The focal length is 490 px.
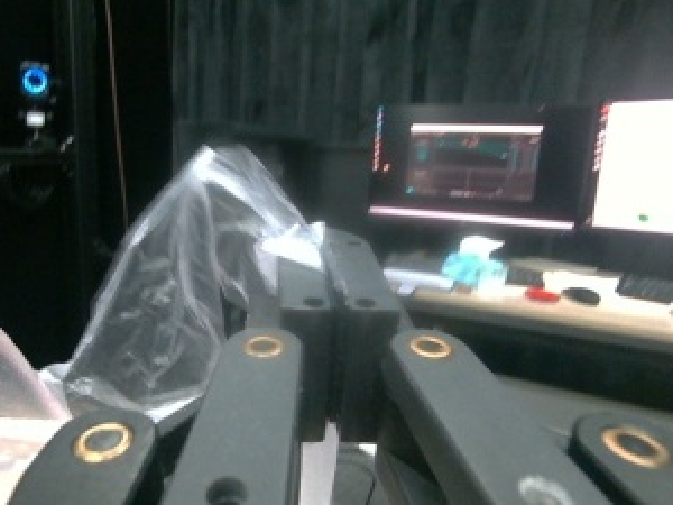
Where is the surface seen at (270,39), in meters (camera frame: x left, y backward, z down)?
(0.275, -1.985, -0.875)

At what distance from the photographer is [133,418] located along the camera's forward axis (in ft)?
0.189

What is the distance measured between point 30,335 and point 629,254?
1.783 metres

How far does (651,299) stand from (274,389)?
142.1 cm

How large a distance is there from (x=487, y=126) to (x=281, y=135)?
2.257 ft

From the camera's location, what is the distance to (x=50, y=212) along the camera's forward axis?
134.2 centimetres

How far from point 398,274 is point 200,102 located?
52.52 inches

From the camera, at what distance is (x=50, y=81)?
1.292 m

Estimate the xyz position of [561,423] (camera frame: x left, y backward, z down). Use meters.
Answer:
(-0.667, -1.534, 0.511)

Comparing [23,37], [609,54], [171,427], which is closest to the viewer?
[171,427]

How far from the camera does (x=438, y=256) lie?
5.143ft

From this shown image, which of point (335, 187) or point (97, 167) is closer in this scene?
point (97, 167)

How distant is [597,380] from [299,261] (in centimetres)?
161.4

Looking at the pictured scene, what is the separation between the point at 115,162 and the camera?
1431 millimetres

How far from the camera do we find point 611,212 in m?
1.382

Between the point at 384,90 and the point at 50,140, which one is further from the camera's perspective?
the point at 384,90

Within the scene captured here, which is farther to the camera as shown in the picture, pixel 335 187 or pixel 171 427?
pixel 335 187

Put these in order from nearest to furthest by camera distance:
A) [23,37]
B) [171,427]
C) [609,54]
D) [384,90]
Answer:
[171,427] < [23,37] < [609,54] < [384,90]

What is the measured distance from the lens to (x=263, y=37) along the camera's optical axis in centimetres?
199.2

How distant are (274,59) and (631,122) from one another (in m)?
1.283

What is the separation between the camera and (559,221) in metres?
1.446

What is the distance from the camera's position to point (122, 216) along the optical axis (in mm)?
1451

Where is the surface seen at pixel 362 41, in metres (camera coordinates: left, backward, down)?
(-0.092, -1.874, -0.800)
